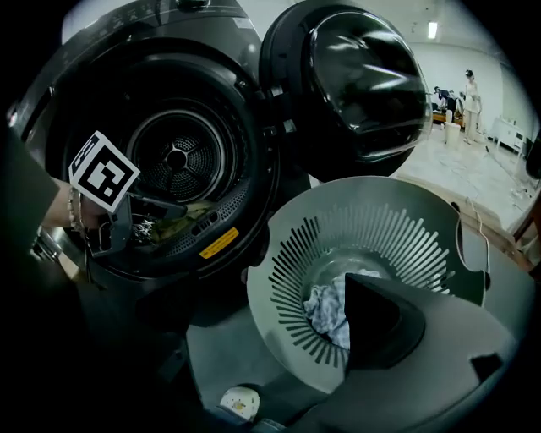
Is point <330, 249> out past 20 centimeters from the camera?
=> yes
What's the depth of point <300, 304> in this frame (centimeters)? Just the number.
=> 30.9
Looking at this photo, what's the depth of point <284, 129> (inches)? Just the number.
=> 8.2
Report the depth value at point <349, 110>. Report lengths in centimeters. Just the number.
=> 14.5
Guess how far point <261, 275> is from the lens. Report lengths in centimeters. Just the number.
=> 20.7
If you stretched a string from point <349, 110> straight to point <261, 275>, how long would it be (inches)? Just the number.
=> 12.1
